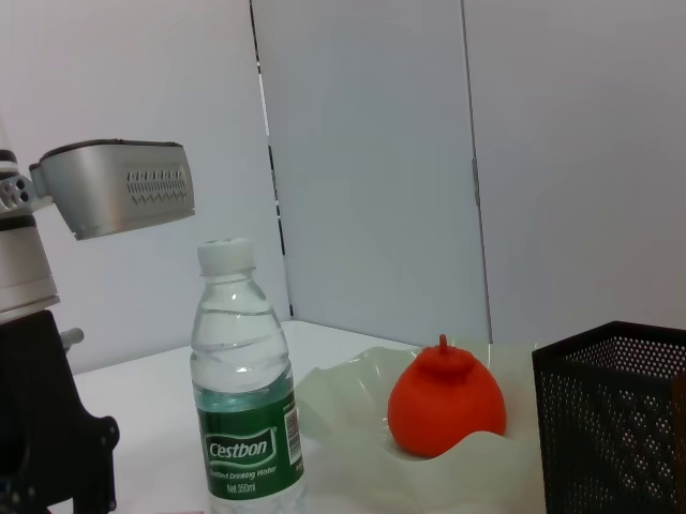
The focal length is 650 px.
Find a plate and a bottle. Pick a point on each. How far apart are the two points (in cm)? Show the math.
Plate: pixel (343, 402), depth ≈ 51.0 cm
Bottle: pixel (248, 411), depth ≈ 37.9 cm
Difference in the image plane ≈ 5.9 cm
Depth difference = 51.0 - 37.9 = 13.1 cm
Straight-line distance = √(difference in the image plane² + depth difference²) = √(5.9² + 13.1²) = 14.4 cm
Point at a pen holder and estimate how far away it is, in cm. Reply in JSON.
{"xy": [616, 419], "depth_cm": 29.4}
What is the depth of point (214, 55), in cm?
91.4
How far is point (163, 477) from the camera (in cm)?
49.1
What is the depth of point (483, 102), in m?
0.63
